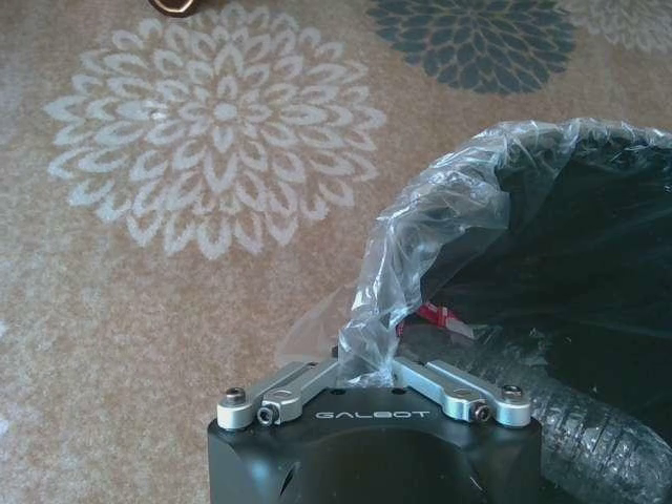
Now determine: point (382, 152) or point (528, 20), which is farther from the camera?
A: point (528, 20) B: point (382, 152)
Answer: A
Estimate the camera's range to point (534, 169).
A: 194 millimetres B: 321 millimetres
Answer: A
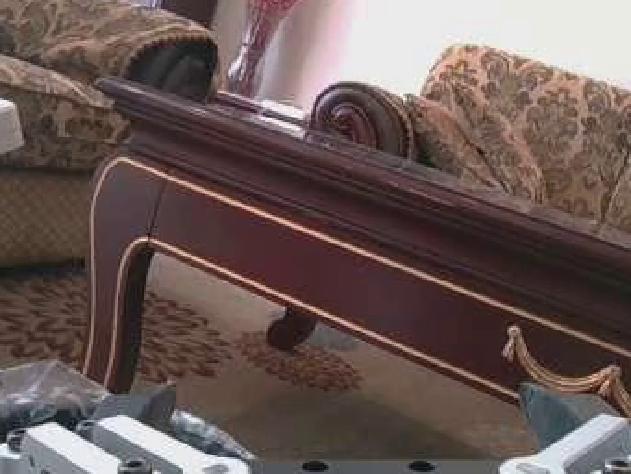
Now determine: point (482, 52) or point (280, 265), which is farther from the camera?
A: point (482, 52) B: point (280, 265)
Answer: A
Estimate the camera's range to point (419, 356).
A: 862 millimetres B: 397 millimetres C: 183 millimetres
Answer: A
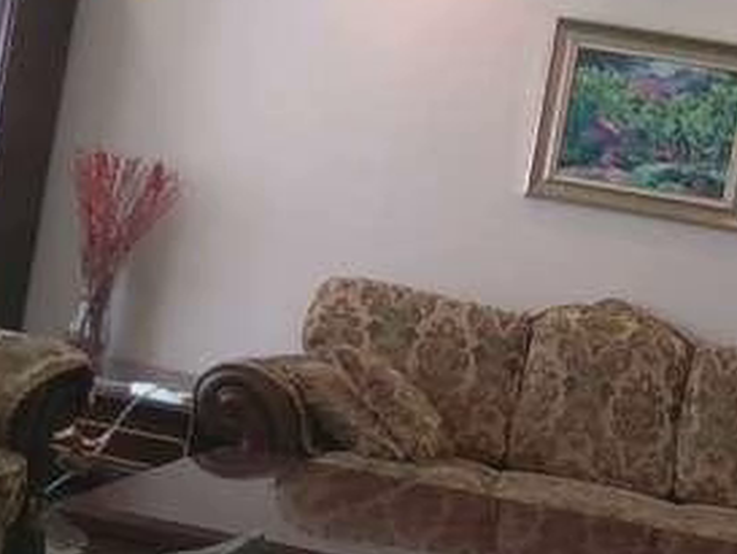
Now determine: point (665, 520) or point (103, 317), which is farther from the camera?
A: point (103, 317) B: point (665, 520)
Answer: A
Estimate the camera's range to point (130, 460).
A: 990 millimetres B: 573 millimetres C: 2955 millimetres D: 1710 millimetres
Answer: C
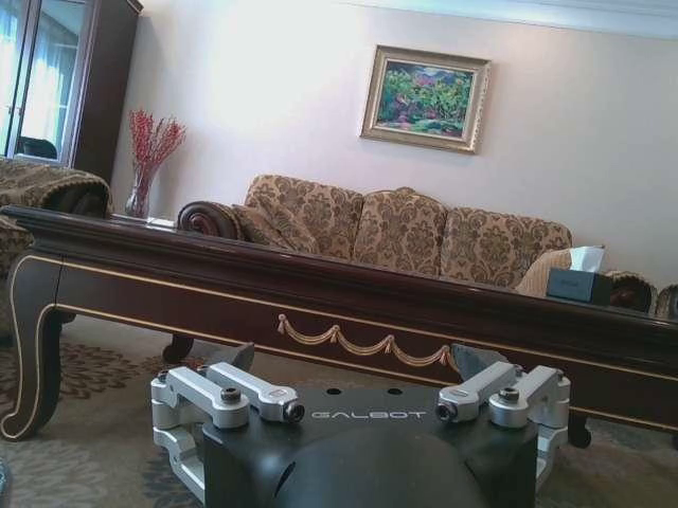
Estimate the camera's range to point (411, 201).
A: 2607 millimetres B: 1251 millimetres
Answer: A
